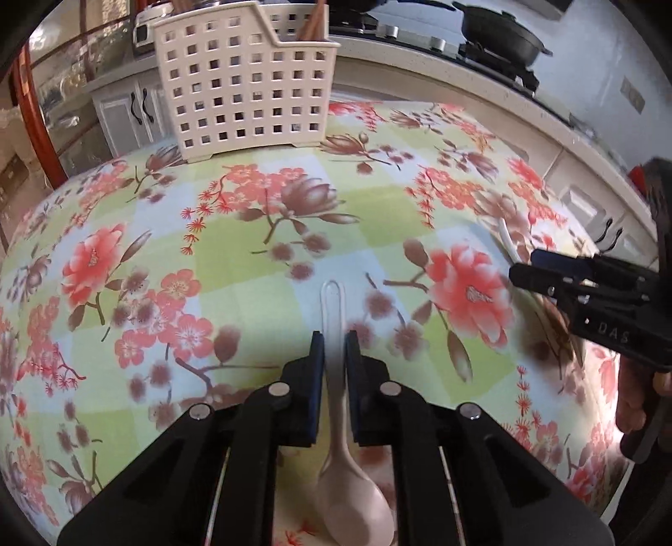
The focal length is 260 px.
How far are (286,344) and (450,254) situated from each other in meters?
0.129

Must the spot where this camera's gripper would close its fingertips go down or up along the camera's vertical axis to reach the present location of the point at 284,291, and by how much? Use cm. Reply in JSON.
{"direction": "up", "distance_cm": 2.6}

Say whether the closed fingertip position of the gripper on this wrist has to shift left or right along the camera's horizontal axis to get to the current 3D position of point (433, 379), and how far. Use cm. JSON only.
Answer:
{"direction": "right", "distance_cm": 5.4}

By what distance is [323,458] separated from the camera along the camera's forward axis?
10.0cm

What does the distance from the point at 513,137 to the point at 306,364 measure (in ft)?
1.781

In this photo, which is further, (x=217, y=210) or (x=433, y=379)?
(x=217, y=210)

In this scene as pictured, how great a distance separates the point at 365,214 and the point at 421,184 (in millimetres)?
75

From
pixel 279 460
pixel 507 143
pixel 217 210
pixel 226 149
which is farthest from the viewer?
pixel 507 143

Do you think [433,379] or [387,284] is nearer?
[433,379]

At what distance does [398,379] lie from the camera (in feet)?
0.408

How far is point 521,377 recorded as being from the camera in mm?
128

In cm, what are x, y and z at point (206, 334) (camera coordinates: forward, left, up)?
(12.6, 7.0, -3.1)

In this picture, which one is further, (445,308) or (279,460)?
(445,308)

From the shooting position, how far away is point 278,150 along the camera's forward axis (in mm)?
221

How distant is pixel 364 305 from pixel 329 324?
0.023 metres

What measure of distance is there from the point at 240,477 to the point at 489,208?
0.268 meters

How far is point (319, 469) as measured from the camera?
96mm

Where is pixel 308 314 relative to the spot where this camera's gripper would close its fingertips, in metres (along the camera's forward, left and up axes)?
(0.009, 0.014, 0.014)

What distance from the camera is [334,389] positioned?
0.118 meters

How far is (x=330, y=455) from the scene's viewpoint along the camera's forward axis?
0.100 meters

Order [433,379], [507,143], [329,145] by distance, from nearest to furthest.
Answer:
[433,379]
[329,145]
[507,143]

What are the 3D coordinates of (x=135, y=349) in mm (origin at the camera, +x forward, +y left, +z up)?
(113, 116, -42)

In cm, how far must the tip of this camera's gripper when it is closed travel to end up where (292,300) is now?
3.4

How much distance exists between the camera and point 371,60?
1.077 feet

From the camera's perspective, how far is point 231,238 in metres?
0.161

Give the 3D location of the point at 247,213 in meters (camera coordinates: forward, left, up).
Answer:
(0.174, 0.063, 0.045)

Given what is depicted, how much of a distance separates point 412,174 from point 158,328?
0.780 ft
